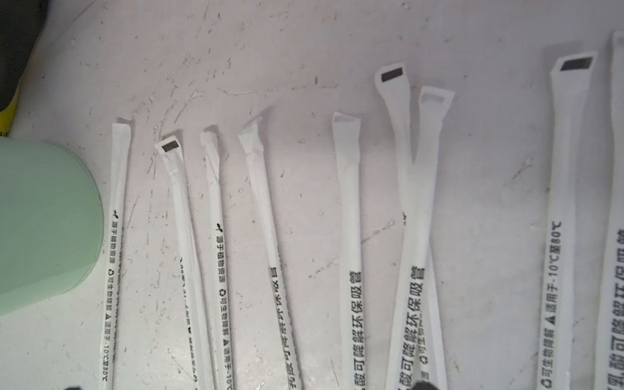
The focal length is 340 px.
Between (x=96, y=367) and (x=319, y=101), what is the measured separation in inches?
8.89

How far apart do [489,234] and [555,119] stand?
56mm

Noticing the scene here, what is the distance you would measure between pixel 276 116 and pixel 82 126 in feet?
0.45

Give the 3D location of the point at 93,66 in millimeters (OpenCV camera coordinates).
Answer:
(-146, -81, 207)

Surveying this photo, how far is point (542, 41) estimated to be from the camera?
0.19 metres

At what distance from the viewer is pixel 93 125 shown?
0.21m

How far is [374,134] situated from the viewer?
19.3 centimetres

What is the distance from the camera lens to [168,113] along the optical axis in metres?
0.20

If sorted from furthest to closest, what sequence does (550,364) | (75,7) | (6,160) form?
(75,7) > (550,364) > (6,160)

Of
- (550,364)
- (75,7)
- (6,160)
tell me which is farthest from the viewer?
(75,7)

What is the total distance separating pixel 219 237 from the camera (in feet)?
0.65

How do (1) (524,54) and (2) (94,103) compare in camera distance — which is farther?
(2) (94,103)

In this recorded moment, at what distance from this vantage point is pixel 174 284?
0.21 metres

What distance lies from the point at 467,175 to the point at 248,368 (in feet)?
0.52

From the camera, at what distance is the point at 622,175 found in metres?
0.18

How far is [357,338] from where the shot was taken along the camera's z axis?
7.54 inches

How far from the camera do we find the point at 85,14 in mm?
207

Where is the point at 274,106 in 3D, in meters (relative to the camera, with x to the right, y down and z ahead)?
(-0.023, -0.047, 0.198)

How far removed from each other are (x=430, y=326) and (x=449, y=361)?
0.069 ft

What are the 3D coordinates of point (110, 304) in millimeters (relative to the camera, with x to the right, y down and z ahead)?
(-136, 69, 206)

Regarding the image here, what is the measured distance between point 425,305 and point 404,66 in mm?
113

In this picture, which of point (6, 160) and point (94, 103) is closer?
point (6, 160)
